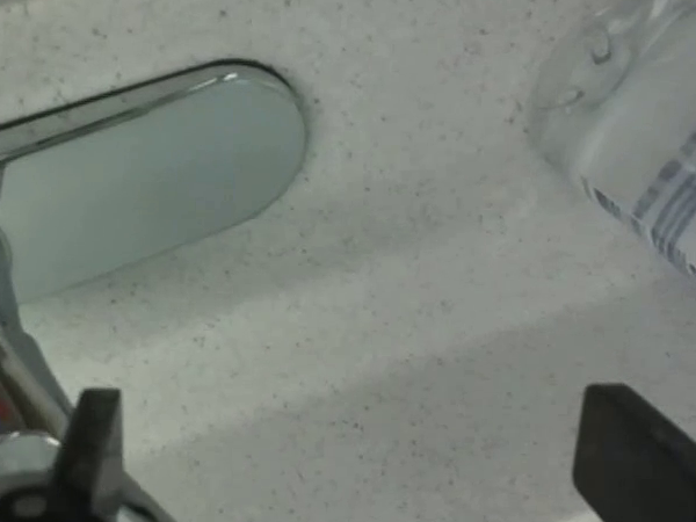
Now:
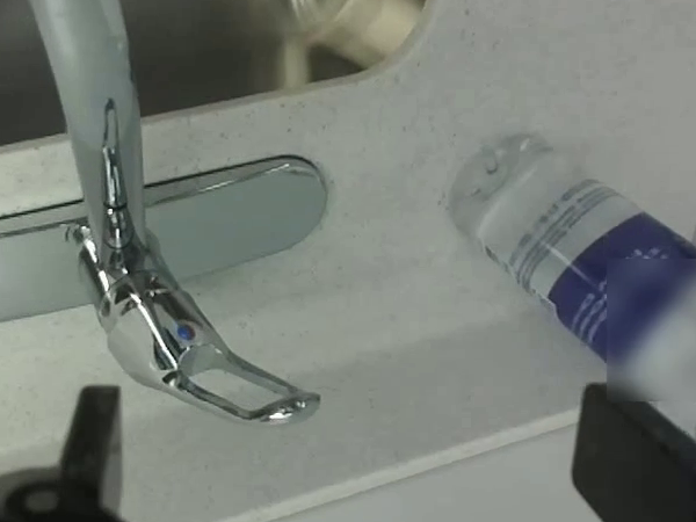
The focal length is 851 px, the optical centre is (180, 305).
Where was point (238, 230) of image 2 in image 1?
[156, 196]
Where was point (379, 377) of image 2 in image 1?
[427, 402]
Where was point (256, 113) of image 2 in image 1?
out of view
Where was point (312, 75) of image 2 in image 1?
out of view
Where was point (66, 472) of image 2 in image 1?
on the gripper
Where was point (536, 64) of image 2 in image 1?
out of view
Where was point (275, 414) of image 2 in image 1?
out of view
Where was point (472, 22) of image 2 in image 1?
out of view
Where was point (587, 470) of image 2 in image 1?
on the gripper
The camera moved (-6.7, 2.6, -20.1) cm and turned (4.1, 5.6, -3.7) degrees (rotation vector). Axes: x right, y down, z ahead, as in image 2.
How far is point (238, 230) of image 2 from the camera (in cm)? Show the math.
In image 1: (156, 196)
Lens distortion: small
Without the rotation = (156, 196) rotated by (-4.1, -5.6, 3.7) degrees = (78, 253)
Parallax in x = 78 − 238 = -160 px
Pixels from centre = 78 − 180 = -102 px
Depth = (focal length × move right − pixels from centre × move ahead) ÷ parallax = (851 × (-6.7) − (-102) × (-20.1)) ÷ (-160) = (-5701.7 − 2050.2) ÷ (-160) = -7751.9 ÷ (-160) = 48.4 cm
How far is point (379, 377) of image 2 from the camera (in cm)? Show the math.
In image 1: (427, 402)
Lens distortion: small
Without the rotation = (427, 402) rotated by (-4.1, -5.6, 3.7) degrees = (333, 474)
Parallax in y = 474 − 377 = 97 px
Pixels from centre = 474 − 305 = 169 px
Depth = (focal length × move down − pixels from centre × move ahead) ÷ parallax = (851 × 2.6 − 169 × (-20.1)) ÷ 97 = (2212.6 − (-3396.9)) ÷ 97 = 5609.5 ÷ 97 = 57.8 cm
